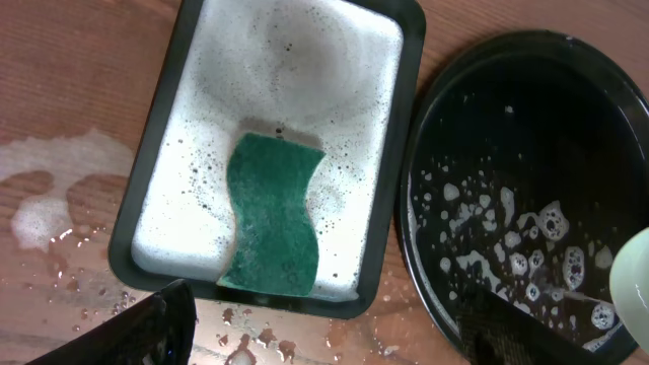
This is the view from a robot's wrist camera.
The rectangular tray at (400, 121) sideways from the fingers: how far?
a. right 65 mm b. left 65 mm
a.
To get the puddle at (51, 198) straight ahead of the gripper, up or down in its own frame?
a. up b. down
b.
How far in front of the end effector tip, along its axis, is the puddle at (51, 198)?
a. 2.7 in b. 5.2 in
b.
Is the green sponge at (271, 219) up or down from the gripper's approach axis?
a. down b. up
a.
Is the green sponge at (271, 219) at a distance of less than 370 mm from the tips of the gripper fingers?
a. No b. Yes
b.
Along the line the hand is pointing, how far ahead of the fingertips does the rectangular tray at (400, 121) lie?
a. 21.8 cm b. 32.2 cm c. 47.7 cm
a.
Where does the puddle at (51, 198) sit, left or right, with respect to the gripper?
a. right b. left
b.
